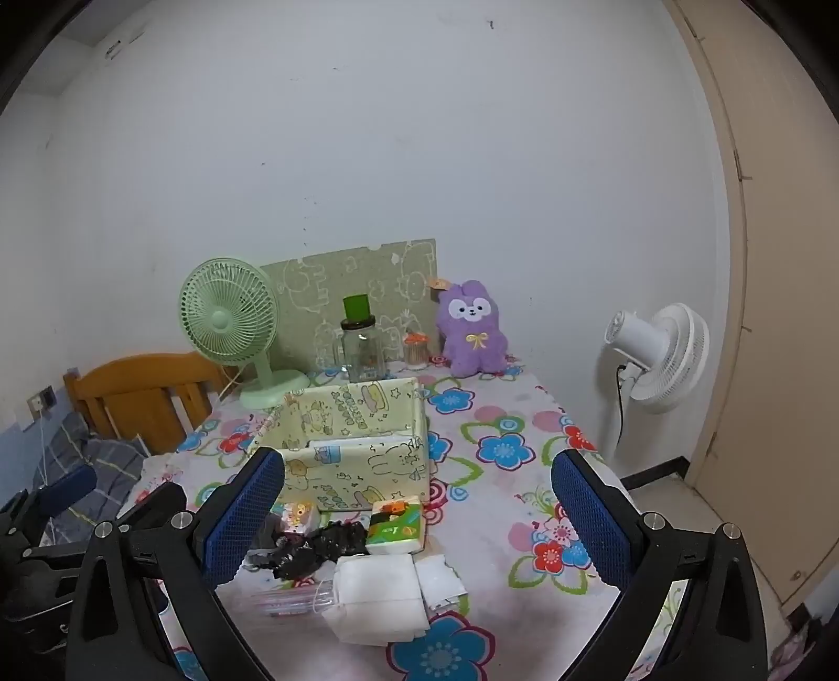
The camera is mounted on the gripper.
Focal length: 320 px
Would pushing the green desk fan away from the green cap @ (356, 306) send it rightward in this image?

no

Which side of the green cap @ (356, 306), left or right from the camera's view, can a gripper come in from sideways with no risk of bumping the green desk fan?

right

